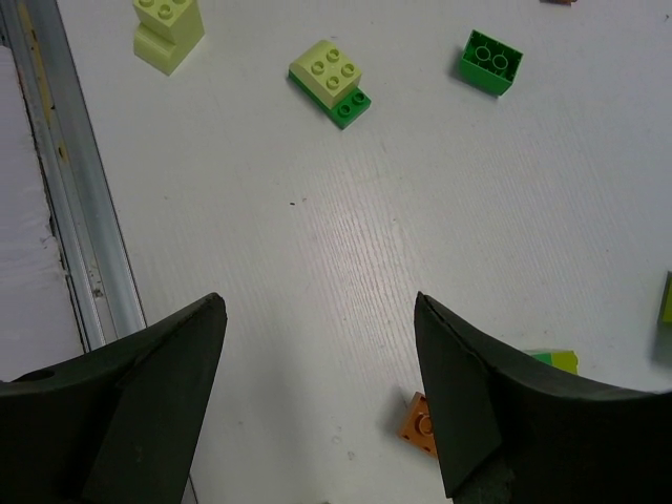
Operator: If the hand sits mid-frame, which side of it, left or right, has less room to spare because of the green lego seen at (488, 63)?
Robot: Right.
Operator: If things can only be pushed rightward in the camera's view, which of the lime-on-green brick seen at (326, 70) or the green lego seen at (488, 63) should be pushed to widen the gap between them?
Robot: The green lego.
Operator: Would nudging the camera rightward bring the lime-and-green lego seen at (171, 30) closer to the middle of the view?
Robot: No.
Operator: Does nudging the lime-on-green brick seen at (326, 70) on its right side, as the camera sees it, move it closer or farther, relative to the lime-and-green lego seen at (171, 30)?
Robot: Closer.
